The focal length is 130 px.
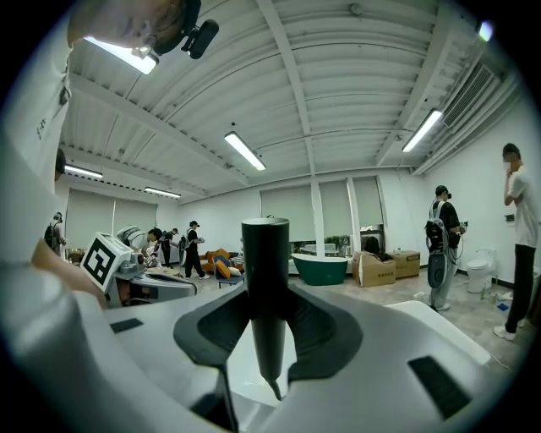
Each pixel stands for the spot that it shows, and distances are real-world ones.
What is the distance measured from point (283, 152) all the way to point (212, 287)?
10.722 ft

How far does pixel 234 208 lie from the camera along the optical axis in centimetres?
389.8

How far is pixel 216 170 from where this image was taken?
117.03 inches

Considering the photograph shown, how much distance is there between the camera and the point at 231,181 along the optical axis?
12.031ft

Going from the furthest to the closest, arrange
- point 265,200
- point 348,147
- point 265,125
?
point 265,200
point 348,147
point 265,125

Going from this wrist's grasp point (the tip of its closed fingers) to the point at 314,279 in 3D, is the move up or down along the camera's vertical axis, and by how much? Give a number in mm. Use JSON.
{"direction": "down", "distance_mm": 1180}

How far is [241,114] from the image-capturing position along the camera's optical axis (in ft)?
4.877

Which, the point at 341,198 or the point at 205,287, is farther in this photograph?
the point at 341,198

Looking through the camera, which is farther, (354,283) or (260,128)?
(354,283)

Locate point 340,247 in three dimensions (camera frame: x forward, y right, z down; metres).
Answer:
(3.041, 1.804, 0.711)

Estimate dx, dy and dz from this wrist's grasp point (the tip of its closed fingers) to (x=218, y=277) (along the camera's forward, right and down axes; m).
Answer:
(1.829, -0.857, 0.908)

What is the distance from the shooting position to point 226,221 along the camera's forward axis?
12.974 ft

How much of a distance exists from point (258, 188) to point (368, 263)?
3301mm

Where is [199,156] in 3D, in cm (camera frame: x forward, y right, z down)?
(203.4, -131.4, -116.0)

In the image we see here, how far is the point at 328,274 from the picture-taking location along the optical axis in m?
2.365

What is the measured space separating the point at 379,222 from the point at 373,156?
166.0 centimetres

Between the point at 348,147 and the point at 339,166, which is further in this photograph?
the point at 339,166

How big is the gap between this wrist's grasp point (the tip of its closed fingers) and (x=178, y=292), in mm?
171

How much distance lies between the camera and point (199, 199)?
4350 millimetres

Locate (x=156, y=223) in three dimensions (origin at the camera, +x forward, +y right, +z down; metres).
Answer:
(3.797, -4.188, 0.136)

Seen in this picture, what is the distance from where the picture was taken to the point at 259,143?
7.083 feet

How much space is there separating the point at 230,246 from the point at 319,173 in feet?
10.985

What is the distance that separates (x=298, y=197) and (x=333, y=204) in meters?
0.945

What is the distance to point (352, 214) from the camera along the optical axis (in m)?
2.862

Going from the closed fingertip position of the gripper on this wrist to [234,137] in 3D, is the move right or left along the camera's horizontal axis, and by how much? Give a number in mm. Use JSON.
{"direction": "left", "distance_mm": 490}

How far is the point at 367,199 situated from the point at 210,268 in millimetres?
4698

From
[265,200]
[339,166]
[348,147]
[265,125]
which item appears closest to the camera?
[265,125]
